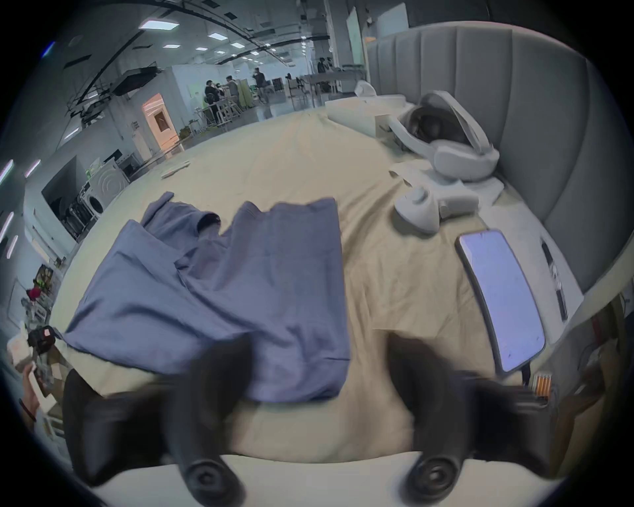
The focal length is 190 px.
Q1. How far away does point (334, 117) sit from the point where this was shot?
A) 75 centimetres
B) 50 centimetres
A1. B

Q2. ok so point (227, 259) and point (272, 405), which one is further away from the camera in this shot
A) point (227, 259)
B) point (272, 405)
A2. A

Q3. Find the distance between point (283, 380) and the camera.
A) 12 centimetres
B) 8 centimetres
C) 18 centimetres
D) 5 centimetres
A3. A

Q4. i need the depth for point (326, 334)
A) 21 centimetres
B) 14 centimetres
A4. B

